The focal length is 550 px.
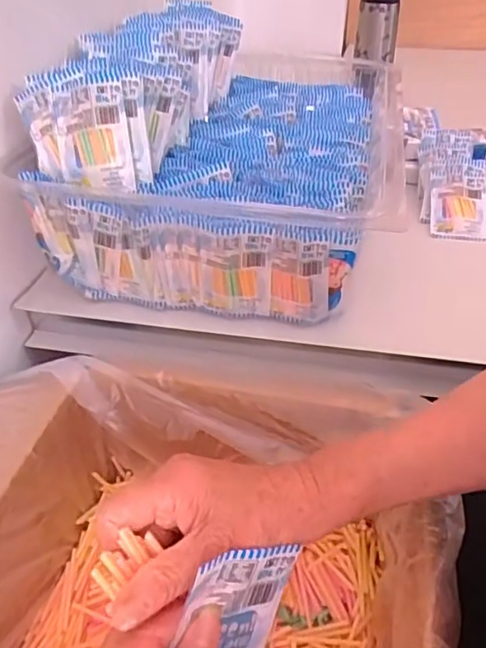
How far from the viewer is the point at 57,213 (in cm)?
48.2

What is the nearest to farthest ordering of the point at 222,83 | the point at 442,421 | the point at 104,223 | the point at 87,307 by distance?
1. the point at 442,421
2. the point at 104,223
3. the point at 87,307
4. the point at 222,83

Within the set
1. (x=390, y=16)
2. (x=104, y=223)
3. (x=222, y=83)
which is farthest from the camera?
(x=390, y=16)

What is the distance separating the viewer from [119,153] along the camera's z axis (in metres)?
0.478

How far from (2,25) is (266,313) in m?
0.697

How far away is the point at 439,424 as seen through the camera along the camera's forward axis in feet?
1.023

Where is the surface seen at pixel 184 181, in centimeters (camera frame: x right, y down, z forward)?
(-5.2, -12.8, 49.9)

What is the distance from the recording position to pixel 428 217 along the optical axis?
0.650 meters

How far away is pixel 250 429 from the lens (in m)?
0.418

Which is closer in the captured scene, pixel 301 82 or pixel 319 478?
pixel 319 478

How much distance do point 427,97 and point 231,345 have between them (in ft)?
3.444

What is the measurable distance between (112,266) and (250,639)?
32.4 cm

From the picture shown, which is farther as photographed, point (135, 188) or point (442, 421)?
point (135, 188)

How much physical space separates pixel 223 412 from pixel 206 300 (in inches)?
4.95

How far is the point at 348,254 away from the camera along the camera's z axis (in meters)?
0.438

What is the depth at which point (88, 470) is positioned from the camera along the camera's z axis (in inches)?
18.93

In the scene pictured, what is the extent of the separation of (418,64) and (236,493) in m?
1.276

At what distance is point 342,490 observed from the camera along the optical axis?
30.1 centimetres

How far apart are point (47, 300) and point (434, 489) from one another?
0.383 m

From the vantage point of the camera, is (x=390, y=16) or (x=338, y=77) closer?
(x=338, y=77)

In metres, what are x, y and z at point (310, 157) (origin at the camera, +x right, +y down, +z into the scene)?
(0.065, -0.160, 0.527)

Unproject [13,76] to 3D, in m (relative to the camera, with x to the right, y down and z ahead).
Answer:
(-0.396, -0.428, 0.968)

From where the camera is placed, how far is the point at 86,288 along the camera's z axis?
53.4 cm
